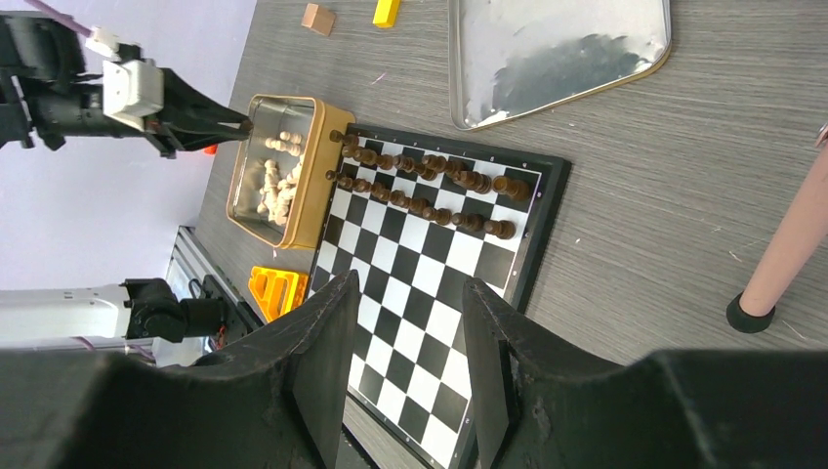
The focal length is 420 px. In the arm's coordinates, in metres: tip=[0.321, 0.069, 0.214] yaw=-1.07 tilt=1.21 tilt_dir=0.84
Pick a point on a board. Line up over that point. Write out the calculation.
Board: at (415, 258)
Going straight down, the gripper lands at: (602, 302)
Offset right in the picture ≈ -0.165 m
Offset up in the picture ≈ 0.045 m
Picture right, in the arm's axes = (cos(yaw), sin(yaw)) = (cos(-1.07), sin(-1.07)) = (0.480, -0.877)
Picture up, in the arm's axes = (-sin(yaw), cos(yaw)) = (0.877, 0.480)
Move = offset right · picture right + offset up · picture up = -0.165 · (0.480, -0.877) + 0.045 · (0.877, 0.480) = (-0.040, 0.166) m
New position = tip + move = (0.321, 0.069) + (-0.040, 0.166) = (0.281, 0.235) m
Distance to move = √((-0.040)² + 0.166²) = 0.171 m
Lined up before moving (within 0.02 m)? 0.171 ≥ 0.02, so no
